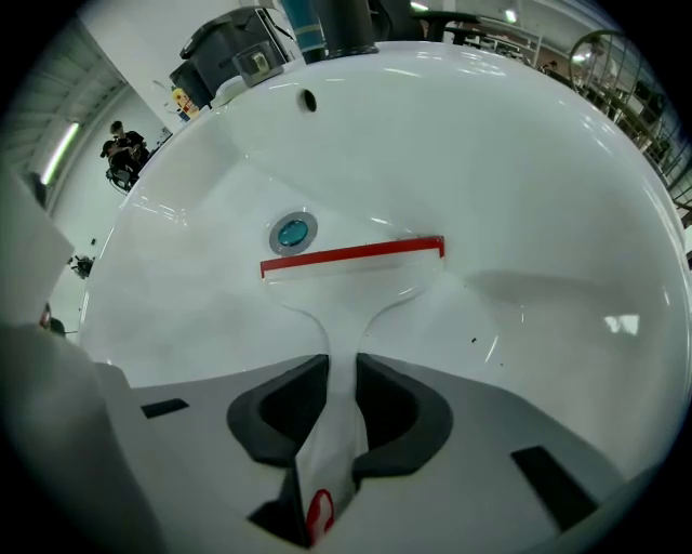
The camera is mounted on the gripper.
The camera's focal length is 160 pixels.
Report the depth value at pixel x=214, y=148. No need to be exact. Answer in a sentence. In this image, the depth of pixel x=214, y=148 is roughly 19cm.
